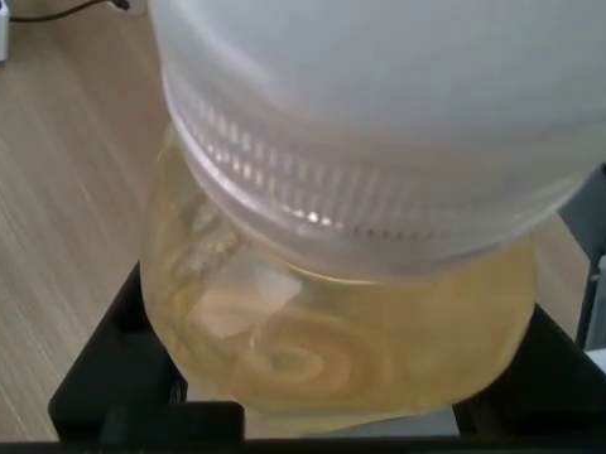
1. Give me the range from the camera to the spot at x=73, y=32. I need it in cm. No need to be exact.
47
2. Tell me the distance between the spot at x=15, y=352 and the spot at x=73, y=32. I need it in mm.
376
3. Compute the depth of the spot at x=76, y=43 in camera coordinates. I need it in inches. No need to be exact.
18
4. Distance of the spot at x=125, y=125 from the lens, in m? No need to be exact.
0.47
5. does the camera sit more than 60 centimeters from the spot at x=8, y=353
no
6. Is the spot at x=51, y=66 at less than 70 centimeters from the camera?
yes
